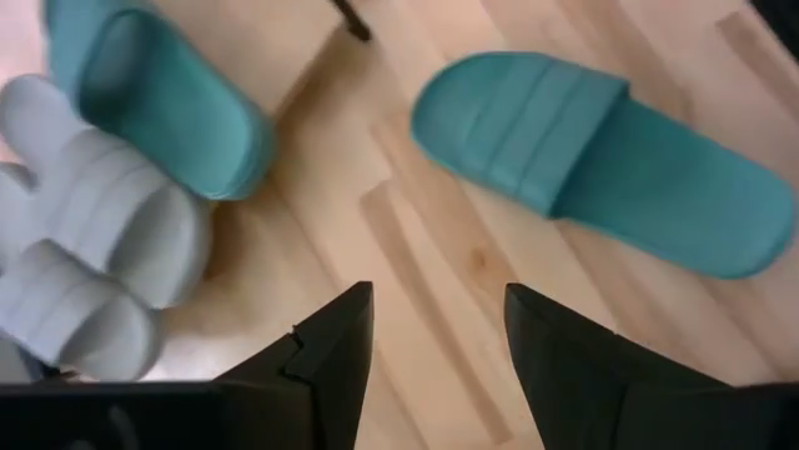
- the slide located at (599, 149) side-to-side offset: 0.12 metres to the right
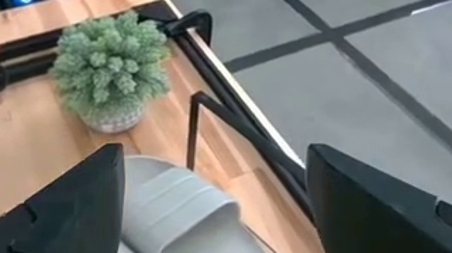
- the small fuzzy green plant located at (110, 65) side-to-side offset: 0.09 metres to the left
